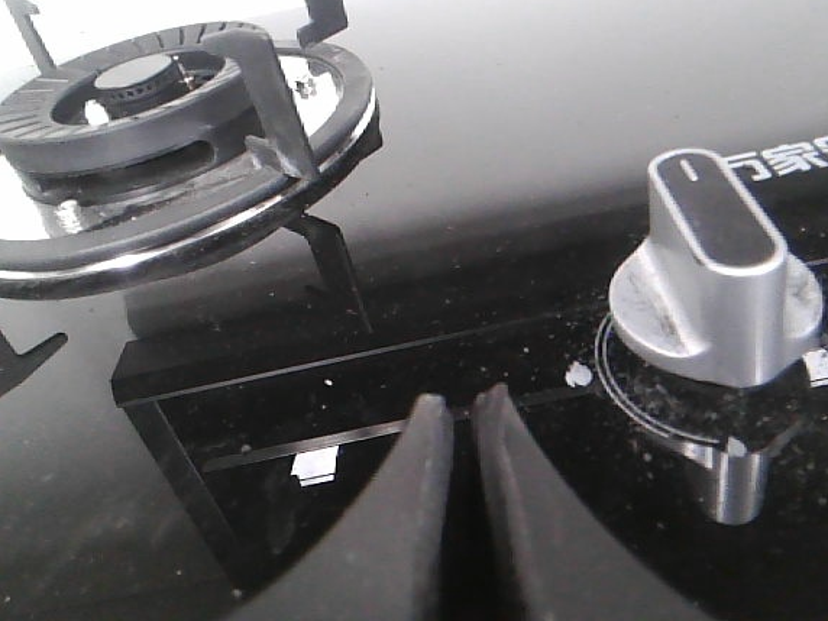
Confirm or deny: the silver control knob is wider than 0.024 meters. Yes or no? Yes.
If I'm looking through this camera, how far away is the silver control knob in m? 0.130
